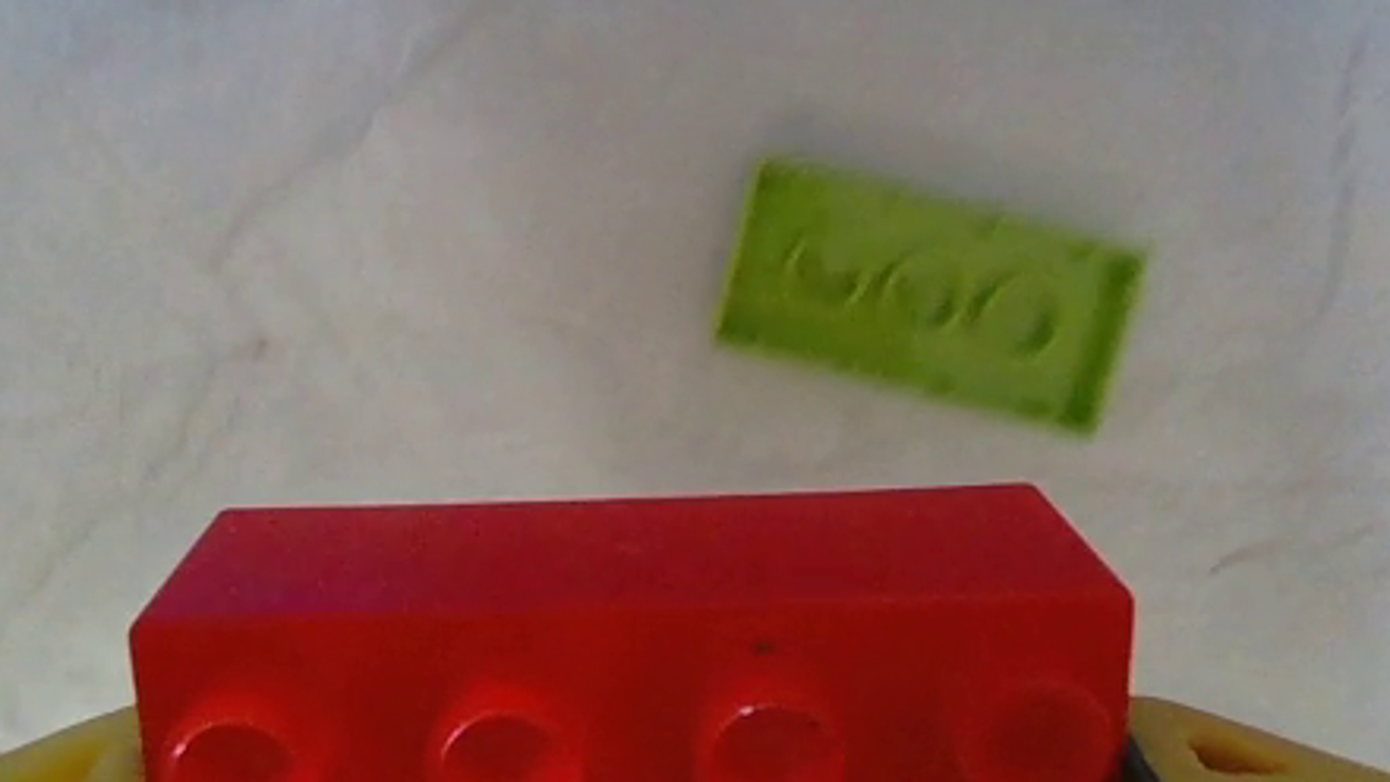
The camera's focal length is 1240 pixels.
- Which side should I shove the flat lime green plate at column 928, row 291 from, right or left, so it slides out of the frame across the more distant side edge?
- Right
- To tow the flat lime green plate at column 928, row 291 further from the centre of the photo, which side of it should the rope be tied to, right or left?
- Right
